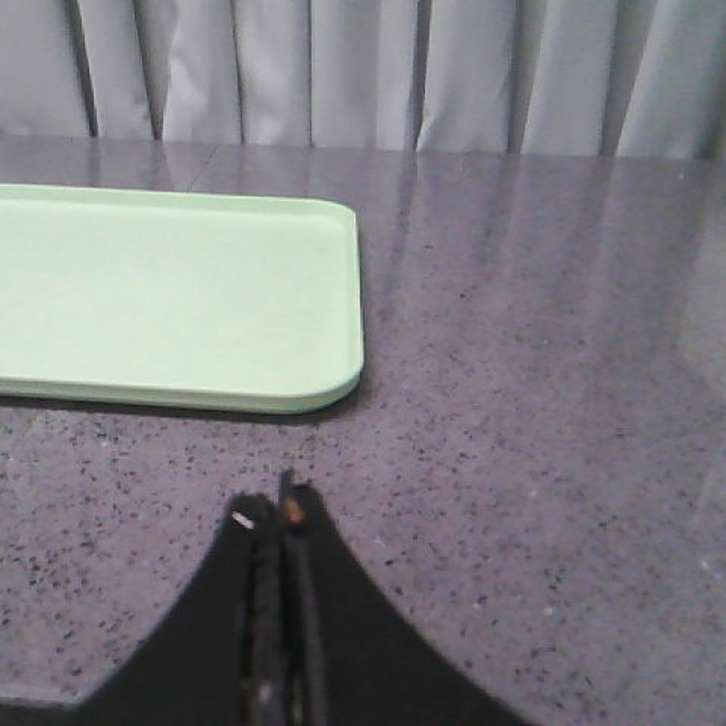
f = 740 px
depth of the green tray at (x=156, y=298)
39.4 cm
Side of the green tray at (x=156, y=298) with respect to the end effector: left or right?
left
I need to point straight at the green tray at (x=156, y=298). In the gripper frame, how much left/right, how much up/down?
left: 6.1 cm and down: 4.4 cm
